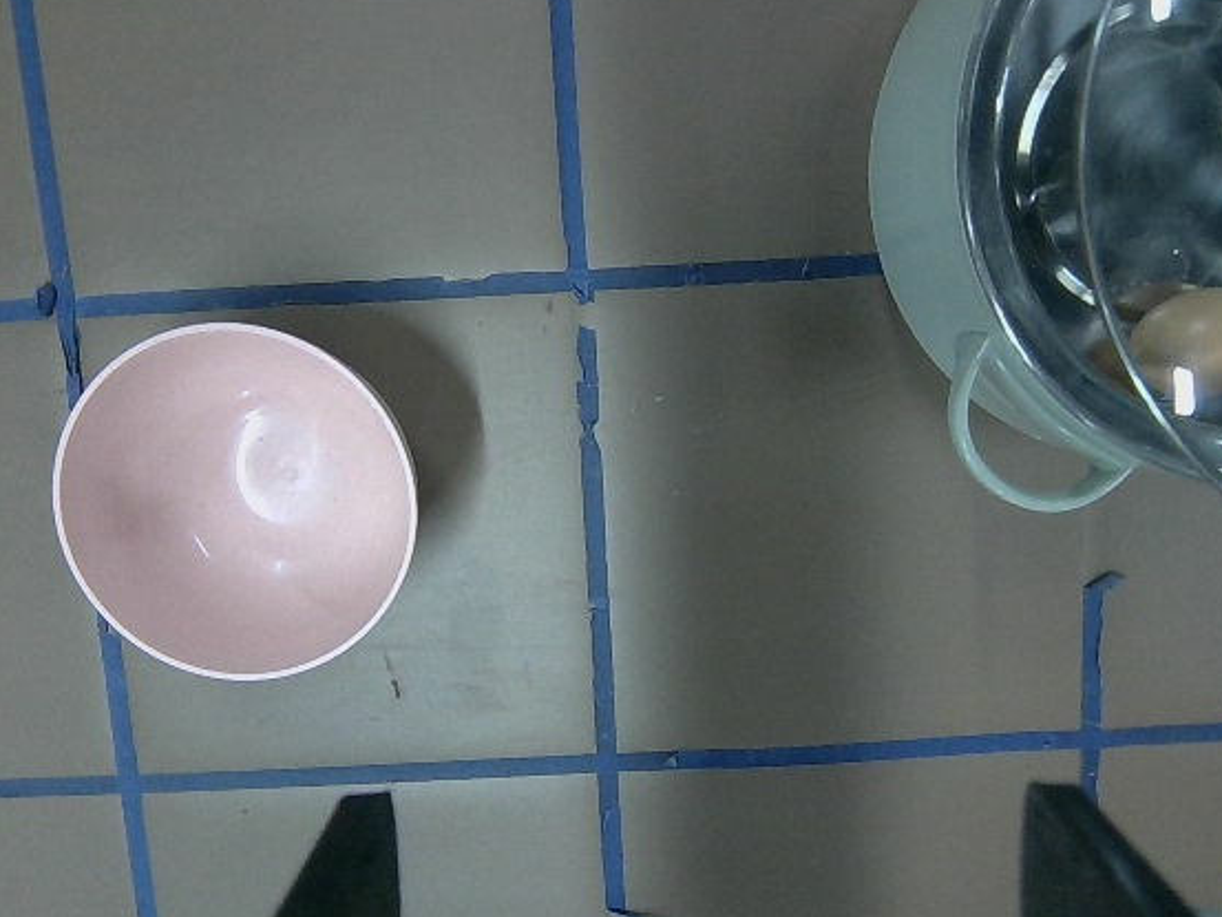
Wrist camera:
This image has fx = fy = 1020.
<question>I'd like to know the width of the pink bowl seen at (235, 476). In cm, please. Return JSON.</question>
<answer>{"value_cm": 14.7}</answer>
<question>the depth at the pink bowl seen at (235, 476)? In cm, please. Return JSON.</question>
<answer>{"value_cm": 47.5}</answer>
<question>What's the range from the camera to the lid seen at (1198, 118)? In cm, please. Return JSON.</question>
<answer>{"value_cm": 41.6}</answer>
